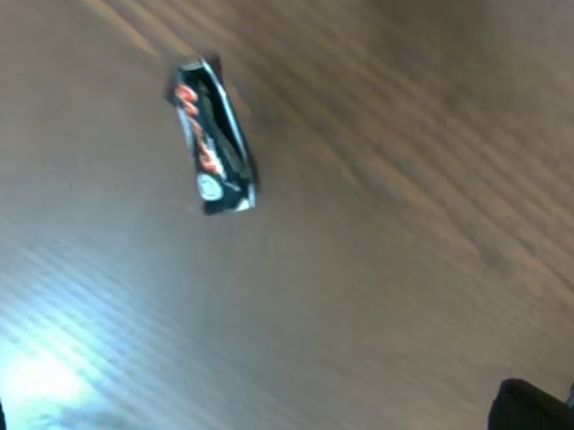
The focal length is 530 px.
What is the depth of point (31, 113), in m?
0.290
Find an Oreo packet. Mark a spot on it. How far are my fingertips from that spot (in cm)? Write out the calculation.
Where the fingertips would meet: pixel (236, 405), depth: about 9.5 cm
Oreo packet: pixel (195, 94), depth: about 27.0 cm
Ahead = object depth - fingertip depth = 27.0 - 9.5 = 17.5 cm
Right of the fingertips: about -2.2 cm
Down from the fingertips: about -9.7 cm
Straight-line distance = sqrt(ahead^2 + right^2 + down^2) = sqrt(17.5^2 + (-2.2)^2 + (-9.7)^2) = 20.1 cm
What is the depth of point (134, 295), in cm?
29.8
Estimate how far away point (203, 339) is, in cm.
30.3
